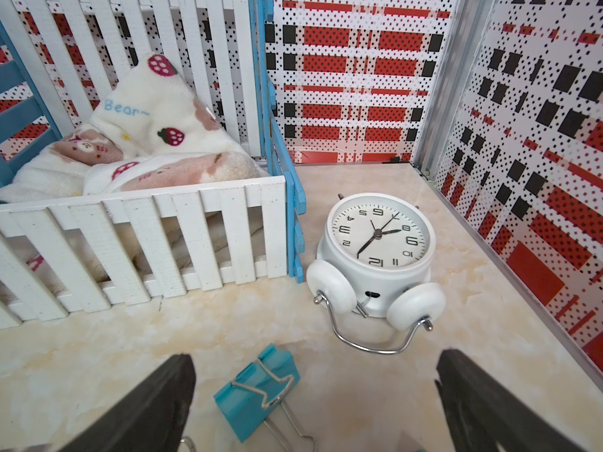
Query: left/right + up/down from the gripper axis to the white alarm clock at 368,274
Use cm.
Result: right by 4.5 cm, then down by 4.3 cm
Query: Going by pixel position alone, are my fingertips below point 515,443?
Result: no
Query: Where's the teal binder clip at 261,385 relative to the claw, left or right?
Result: left
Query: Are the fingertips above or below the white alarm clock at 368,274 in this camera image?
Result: below
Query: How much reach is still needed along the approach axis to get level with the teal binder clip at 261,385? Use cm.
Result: 4.6 cm
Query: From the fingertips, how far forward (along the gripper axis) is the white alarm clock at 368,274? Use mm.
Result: 112 mm
